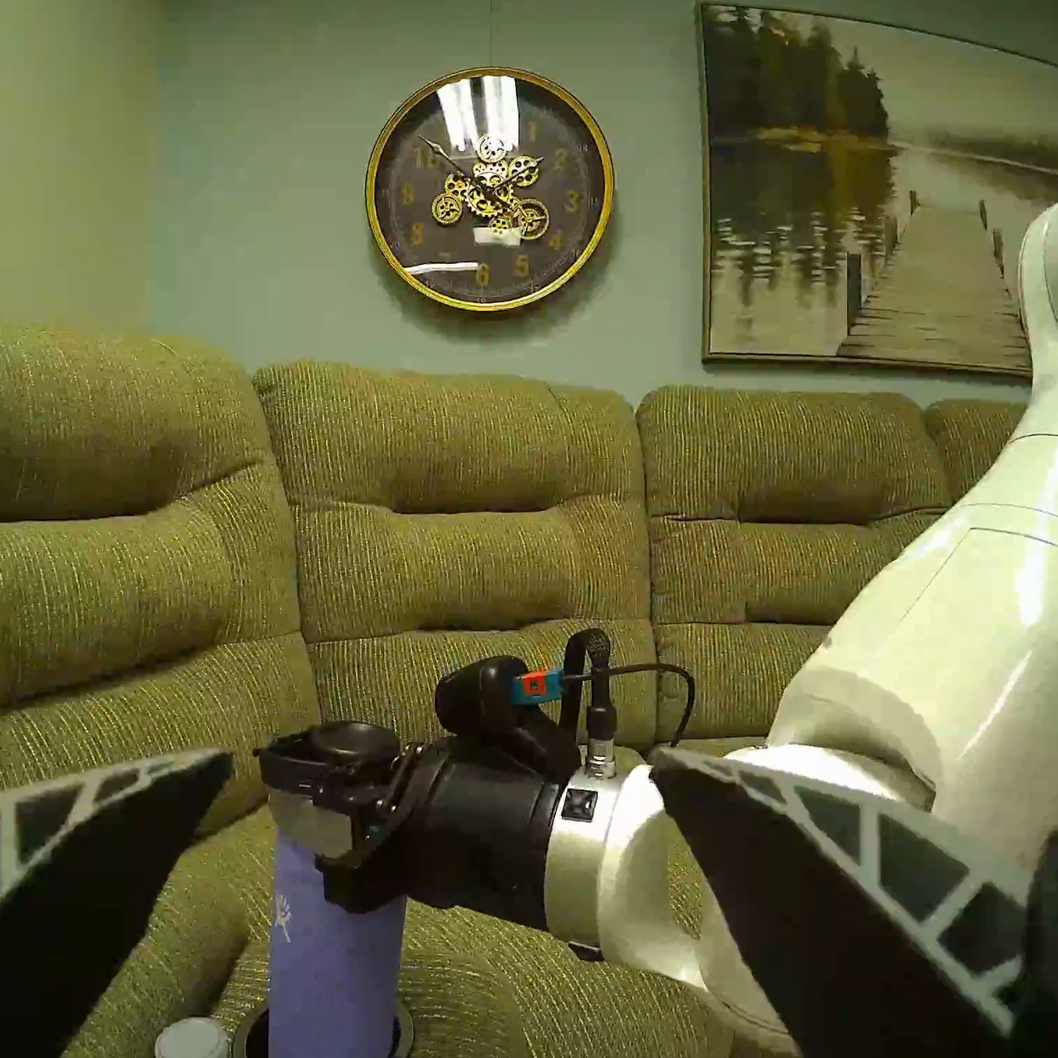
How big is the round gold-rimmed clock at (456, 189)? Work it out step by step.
Real size ≈ 59.9 cm
Edges: (366, 189), (613, 189)
Size in pixels = 613 − 366 = 247 px
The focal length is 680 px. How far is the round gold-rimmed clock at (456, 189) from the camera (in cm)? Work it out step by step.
Depth = focal length × real size / size in pixels = 680 × 59.9 / 247 = 164.9 cm
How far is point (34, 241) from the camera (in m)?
1.32
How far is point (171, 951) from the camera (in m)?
0.38
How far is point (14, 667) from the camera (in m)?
0.66
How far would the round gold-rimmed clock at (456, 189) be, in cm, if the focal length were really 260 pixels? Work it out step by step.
Depth = focal length × real size / size in pixels = 260 × 59.9 / 247 = 63.1 cm
